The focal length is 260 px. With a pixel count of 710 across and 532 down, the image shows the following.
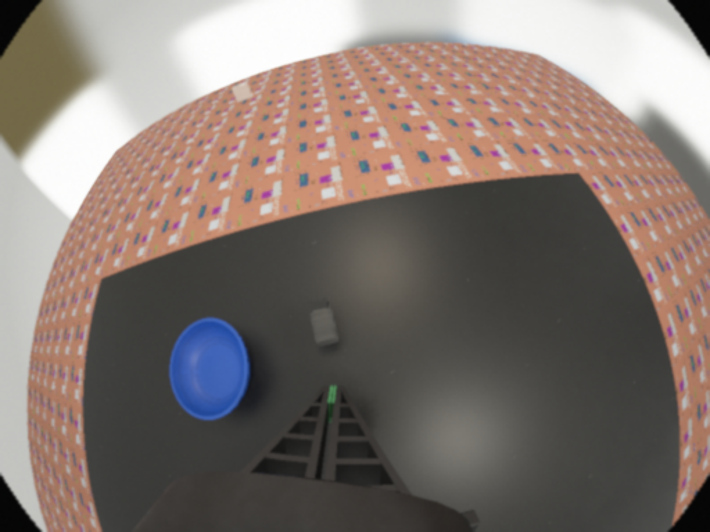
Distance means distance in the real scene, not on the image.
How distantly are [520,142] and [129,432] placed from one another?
226.7 centimetres

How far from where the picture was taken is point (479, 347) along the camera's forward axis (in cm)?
19.1

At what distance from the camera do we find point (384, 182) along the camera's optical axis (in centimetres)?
137.9

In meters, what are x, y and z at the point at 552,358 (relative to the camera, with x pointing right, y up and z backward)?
(0.178, -0.083, -0.171)

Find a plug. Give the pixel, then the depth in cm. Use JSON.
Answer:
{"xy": [323, 322], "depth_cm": 20.5}

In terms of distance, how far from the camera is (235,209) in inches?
57.53

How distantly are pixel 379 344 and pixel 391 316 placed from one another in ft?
0.09

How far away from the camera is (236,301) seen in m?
0.24

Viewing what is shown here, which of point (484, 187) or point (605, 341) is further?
point (484, 187)

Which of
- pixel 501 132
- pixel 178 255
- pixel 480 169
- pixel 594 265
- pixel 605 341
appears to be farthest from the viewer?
pixel 501 132

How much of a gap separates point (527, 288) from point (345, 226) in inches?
7.77

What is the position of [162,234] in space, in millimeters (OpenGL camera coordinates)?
(-1410, 229, -1498)

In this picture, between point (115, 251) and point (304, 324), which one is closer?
point (304, 324)

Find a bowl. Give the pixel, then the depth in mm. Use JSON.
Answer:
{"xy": [210, 369], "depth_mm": 208}

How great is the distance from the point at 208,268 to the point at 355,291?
0.595 feet

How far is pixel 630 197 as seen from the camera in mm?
1097

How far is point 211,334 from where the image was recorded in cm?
21.8

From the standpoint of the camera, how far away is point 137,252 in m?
1.47

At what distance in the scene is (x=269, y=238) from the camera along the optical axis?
0.28m
